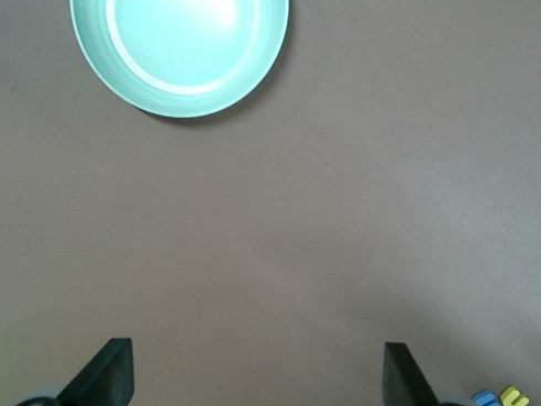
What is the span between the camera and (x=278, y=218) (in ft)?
1.446

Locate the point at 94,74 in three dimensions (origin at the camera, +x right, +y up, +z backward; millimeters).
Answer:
(-174, 128, -426)

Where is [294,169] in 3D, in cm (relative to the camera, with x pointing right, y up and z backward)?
(2.4, 3.3, -42.9)

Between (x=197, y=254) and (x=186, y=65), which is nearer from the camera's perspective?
(x=186, y=65)

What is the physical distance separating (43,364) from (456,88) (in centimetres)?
53.9

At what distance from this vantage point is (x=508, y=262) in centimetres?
43.3

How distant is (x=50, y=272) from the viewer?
473 millimetres

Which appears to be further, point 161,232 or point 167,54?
point 161,232

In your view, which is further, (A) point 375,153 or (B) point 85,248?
(B) point 85,248

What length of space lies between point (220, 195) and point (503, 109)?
0.291 meters

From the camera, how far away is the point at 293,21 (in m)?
0.401

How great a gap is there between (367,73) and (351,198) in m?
0.124

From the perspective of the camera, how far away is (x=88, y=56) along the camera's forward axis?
1.299ft

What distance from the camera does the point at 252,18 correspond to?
39.6 centimetres

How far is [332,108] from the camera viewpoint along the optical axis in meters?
0.415

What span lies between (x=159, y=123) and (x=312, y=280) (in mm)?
225

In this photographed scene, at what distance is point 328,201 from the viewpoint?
1.423 feet

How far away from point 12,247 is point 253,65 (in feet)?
1.070

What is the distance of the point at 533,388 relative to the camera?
460mm

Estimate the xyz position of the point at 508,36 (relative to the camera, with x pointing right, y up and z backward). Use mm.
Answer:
(224, 156, -390)

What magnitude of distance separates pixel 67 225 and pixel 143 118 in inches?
5.64
